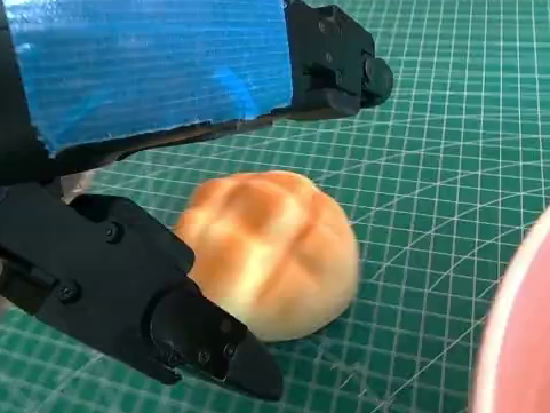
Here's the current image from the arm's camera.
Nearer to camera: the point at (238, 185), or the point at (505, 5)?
point at (238, 185)

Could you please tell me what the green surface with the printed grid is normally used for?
Protecting a table while cutting

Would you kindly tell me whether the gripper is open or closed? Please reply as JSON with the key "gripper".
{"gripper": "open"}

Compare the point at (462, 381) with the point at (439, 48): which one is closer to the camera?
point at (462, 381)

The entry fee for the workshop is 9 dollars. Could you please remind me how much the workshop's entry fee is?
The workshop's entry fee is 9 dollars.

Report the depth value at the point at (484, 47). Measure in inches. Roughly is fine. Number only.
11

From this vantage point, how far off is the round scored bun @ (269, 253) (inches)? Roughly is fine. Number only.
6

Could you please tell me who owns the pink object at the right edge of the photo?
I'm afraid the photo can't show who owns the pink object.

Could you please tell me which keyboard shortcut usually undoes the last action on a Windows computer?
Ctrl+Z

